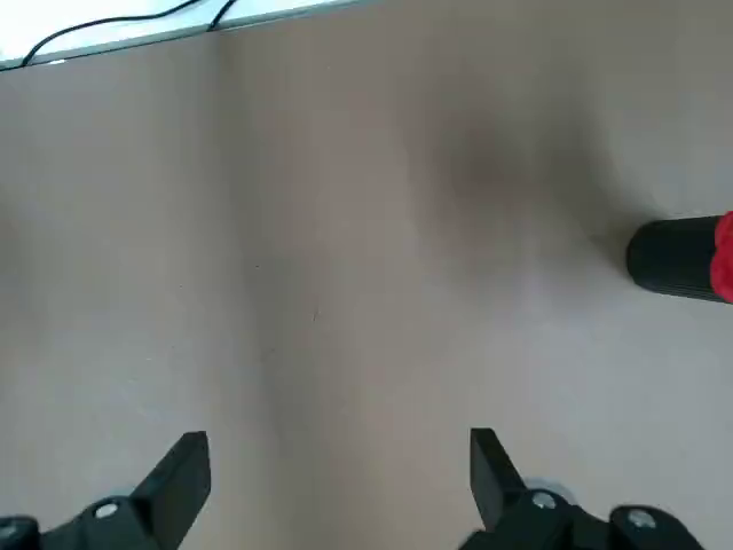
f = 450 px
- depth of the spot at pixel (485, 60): 56.1cm.
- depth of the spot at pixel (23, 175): 56.6cm.
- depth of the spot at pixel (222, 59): 55.9cm.
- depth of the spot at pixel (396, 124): 56.5cm.
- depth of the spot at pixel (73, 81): 55.9cm.
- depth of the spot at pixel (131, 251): 57.3cm.
